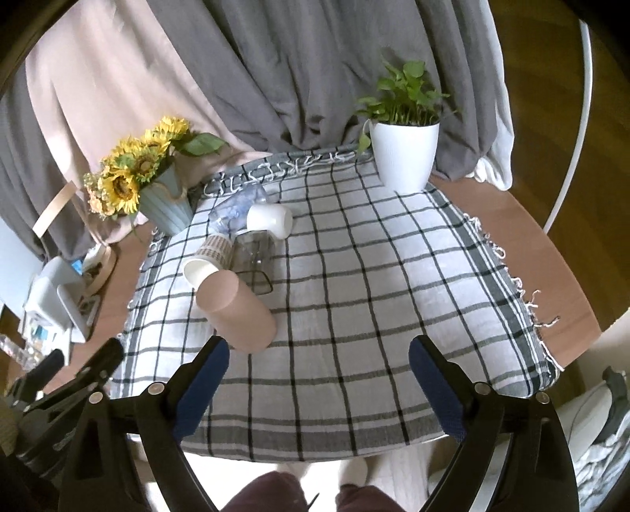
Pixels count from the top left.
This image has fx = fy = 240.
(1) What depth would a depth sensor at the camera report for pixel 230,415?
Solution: Approximately 26.2 cm.
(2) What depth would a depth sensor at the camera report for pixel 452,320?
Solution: Approximately 29.1 cm.
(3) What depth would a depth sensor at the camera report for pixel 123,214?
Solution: Approximately 63.5 cm.
